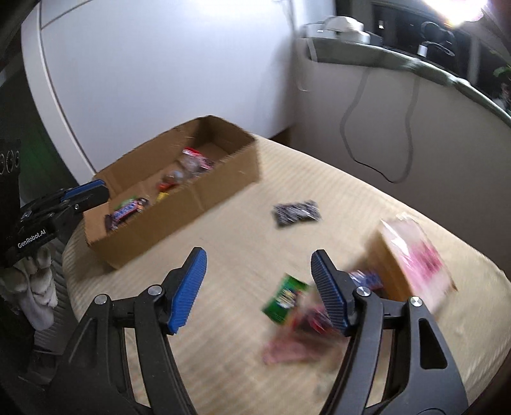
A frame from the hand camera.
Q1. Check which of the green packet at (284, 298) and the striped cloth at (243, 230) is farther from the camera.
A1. I think the striped cloth.

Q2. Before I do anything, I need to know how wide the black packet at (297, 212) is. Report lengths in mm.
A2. Something like 25 millimeters.

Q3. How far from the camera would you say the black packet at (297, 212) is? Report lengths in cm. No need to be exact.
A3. Around 23 centimeters.

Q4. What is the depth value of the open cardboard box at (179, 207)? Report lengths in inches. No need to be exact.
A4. Looks like 9 inches.

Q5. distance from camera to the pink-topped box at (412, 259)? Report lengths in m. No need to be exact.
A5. Roughly 0.13 meters from the viewpoint.

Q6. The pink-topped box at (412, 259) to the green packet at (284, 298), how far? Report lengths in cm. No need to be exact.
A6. Just about 13 centimeters.

